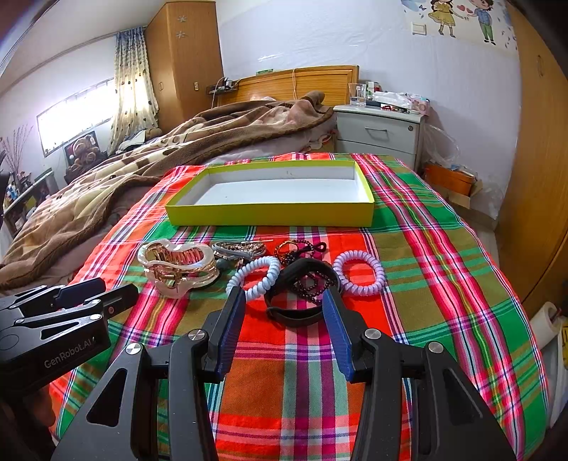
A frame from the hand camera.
The distance from the camera to the spot at (133, 98) is 168 centimeters.
The camera sees the silver clip at (241, 248) at a depth of 23 centimeters.
The front-to-back separation from the plaid cloth at (443, 248) back to the grey nightstand at (380, 133) is 59 centimeters.
In this image, the depth of the empty yellow-green box at (270, 212) is roughly 26 centimeters.
